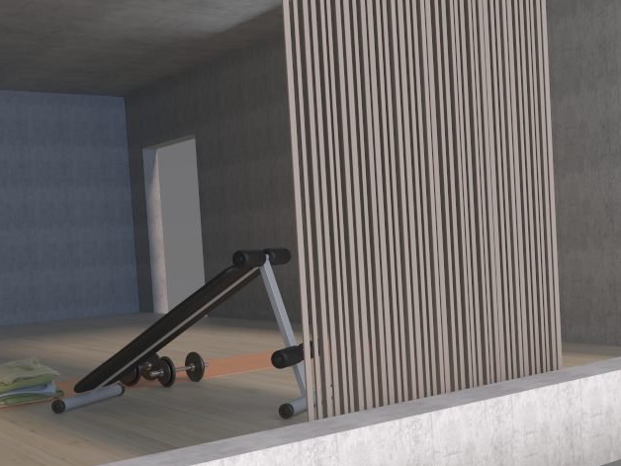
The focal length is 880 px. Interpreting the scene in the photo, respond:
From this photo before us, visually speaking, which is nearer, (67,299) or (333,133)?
(333,133)

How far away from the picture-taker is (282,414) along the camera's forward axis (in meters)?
3.81

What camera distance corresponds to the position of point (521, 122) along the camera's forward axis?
3.02m

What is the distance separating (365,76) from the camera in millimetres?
2643

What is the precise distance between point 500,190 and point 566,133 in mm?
2964

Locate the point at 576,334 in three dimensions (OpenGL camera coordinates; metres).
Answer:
(1.75, -0.67, -5.66)

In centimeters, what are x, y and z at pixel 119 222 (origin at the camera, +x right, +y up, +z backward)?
(-244, 13, -1148)

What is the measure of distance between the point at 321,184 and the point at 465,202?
567 millimetres

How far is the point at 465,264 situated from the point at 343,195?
0.51 metres

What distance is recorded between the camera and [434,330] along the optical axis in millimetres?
2788

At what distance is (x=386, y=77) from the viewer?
269 centimetres

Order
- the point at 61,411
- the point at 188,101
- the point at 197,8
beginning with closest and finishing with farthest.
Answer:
1. the point at 61,411
2. the point at 197,8
3. the point at 188,101

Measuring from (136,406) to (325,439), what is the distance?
7.75 feet

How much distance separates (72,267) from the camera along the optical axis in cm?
1112

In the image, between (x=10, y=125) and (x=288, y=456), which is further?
(x=10, y=125)

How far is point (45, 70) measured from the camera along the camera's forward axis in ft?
32.1

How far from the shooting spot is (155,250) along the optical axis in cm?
1125

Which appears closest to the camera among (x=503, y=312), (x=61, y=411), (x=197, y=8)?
(x=503, y=312)

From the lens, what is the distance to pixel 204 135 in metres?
9.84

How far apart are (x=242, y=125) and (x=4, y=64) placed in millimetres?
2530

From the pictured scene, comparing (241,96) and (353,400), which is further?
(241,96)

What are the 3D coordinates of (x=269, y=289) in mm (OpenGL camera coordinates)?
(-189, -262, -4077)

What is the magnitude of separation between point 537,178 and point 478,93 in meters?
0.40
